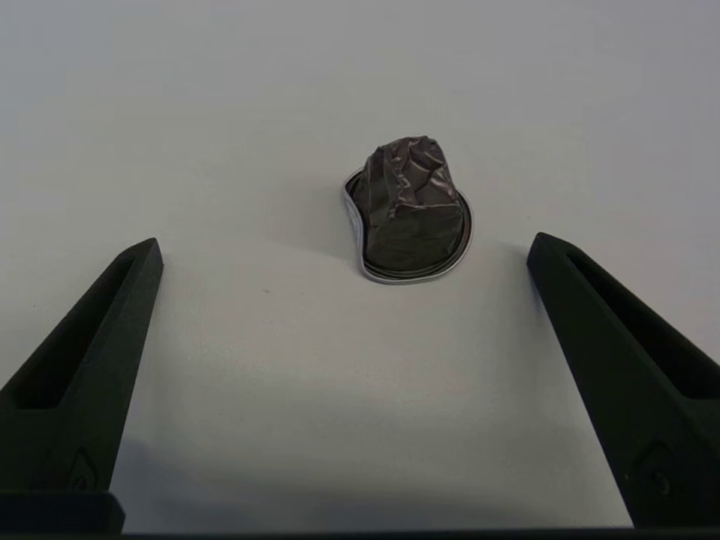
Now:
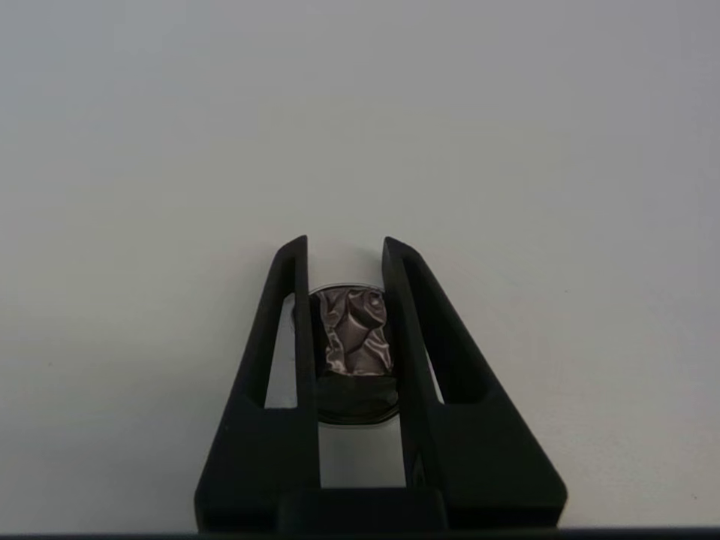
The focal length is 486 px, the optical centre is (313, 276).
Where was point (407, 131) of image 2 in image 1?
[370, 82]
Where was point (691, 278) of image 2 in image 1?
[643, 207]
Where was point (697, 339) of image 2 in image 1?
[649, 263]
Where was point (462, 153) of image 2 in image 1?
[424, 100]
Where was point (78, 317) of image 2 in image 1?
[60, 266]
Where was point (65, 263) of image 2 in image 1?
[47, 217]
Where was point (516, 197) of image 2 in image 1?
[476, 139]
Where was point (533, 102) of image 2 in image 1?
[491, 50]
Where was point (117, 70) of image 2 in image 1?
[90, 36]
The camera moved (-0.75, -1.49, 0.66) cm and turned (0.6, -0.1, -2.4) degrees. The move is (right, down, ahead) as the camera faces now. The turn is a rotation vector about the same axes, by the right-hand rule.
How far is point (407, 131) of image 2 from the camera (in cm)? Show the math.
Same point in image 1: (370, 82)
Lens distortion: small
Corrected for the turn = (370, 82) rotated by (-0.6, 0.1, 2.4) degrees = (379, 90)
Disparity in y = 90 − 131 = -41 px
Pixels from centre = 90 − 276 = -186 px
Depth = (focal length × move down − pixels from centre × move ahead) / disparity = (486 × (-1.49) − (-186) × 0.66) / (-41) = (-724.14 − (-122.76)) / (-41) = -601.38 / (-41) = 14.7 cm
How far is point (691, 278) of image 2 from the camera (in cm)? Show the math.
Same point in image 1: (643, 207)
Lens distortion: small
Corrected for the turn = (643, 207) rotated by (-0.6, 0.1, 2.4) degrees = (646, 226)
Disparity in y = 226 − 278 = -52 px
Pixels from centre = 226 − 276 = -50 px
Depth = (focal length × move down − pixels from centre × move ahead) / disparity = (486 × (-1.49) − (-50) × 0.66) / (-52) = (-724.14 − (-33)) / (-52) = -691.14 / (-52) = 13.3 cm
